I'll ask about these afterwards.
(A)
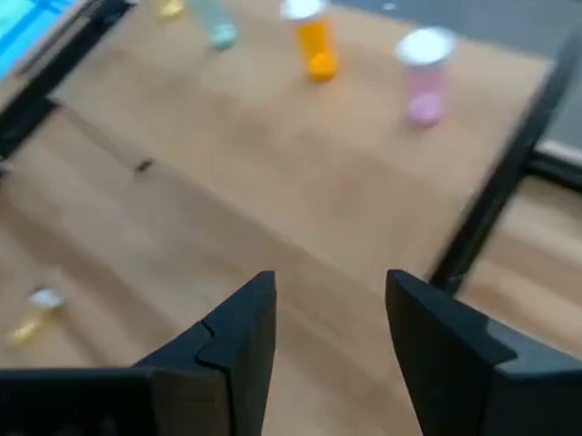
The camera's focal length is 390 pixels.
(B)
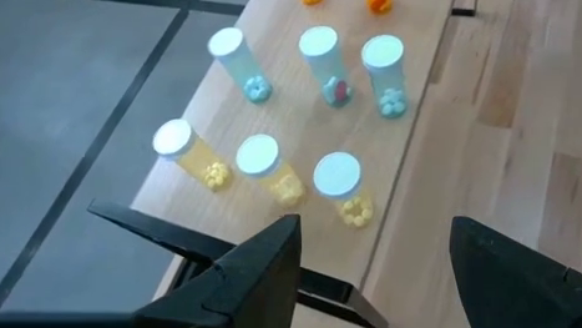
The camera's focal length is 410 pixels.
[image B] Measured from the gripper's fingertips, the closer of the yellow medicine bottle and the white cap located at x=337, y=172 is the white cap.
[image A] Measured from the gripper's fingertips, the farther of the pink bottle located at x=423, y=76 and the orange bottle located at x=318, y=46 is the orange bottle.
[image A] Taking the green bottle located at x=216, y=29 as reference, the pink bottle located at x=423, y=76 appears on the right side in the photo.
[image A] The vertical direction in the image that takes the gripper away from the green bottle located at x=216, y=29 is down.
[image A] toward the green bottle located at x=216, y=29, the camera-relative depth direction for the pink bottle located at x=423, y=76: farther
